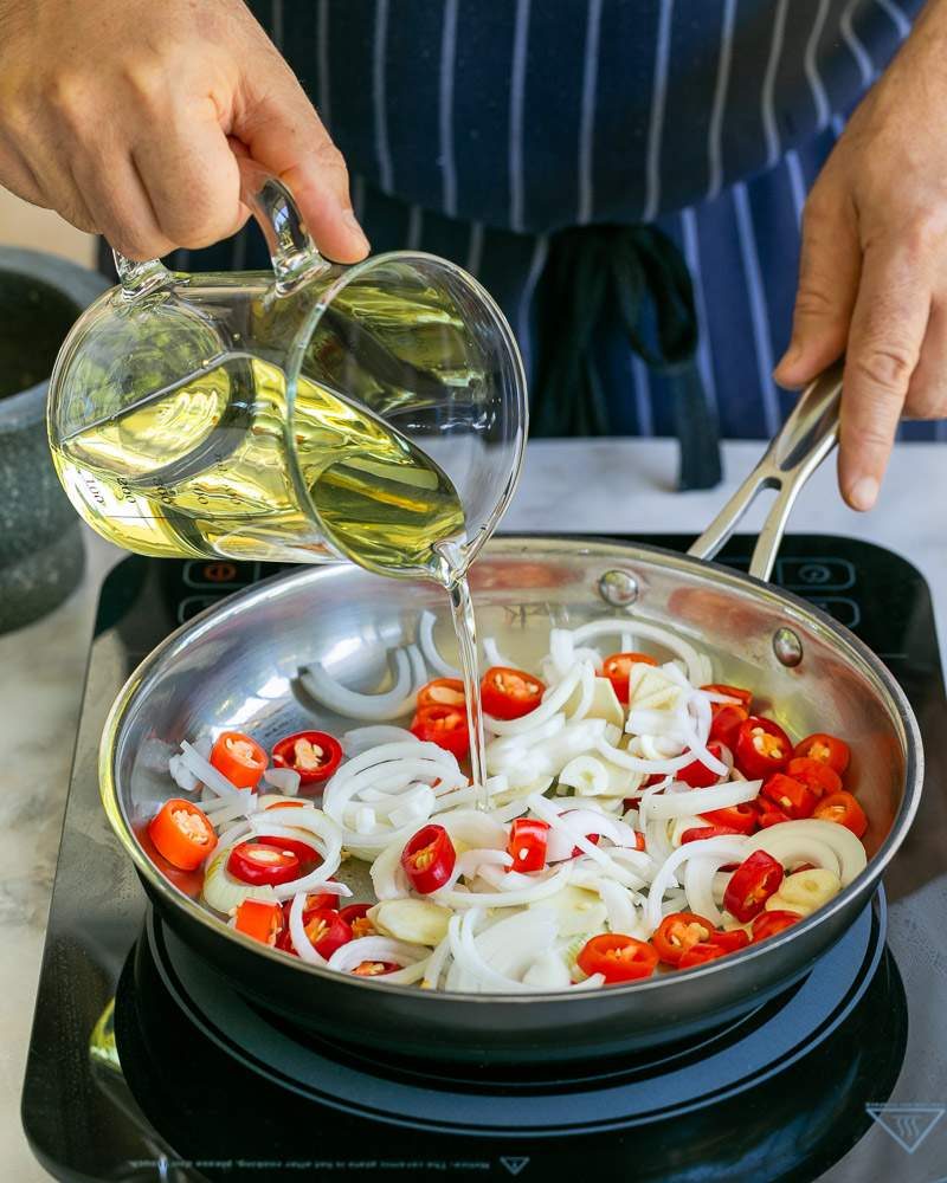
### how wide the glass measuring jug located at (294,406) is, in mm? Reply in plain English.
The width of the glass measuring jug located at (294,406) is 109 mm.

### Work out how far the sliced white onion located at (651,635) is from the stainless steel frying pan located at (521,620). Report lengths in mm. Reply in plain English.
Measured in 3D, the distance from the sliced white onion located at (651,635) to the stainless steel frying pan located at (521,620) is 49 mm.

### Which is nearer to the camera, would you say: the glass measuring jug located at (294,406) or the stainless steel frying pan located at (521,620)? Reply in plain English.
The nearer to the camera, of the glass measuring jug located at (294,406) and the stainless steel frying pan located at (521,620), is the glass measuring jug.

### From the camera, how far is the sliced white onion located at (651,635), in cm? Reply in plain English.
Measured from the camera, the sliced white onion located at (651,635) is 85.8 cm away.

